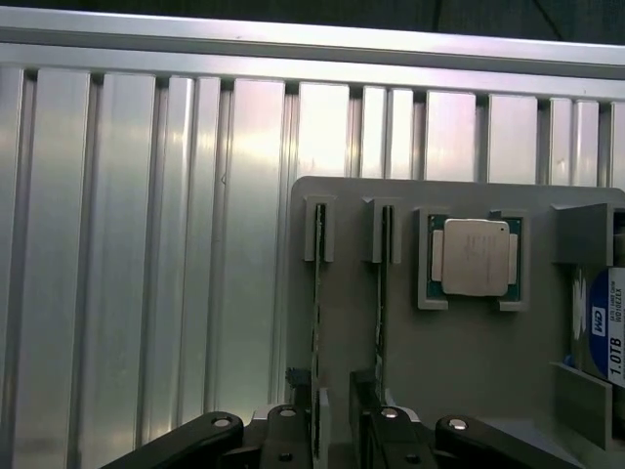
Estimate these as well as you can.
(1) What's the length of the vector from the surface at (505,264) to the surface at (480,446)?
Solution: ~15 cm.
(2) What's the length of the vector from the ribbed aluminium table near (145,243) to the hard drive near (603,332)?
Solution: ~26 cm.
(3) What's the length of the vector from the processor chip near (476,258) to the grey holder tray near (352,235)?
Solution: ~7 cm.
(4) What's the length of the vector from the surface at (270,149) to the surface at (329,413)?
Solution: ~16 cm.
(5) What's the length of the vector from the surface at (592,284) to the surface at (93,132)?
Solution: ~30 cm.
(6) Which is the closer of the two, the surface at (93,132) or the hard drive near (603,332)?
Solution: The hard drive near (603,332).
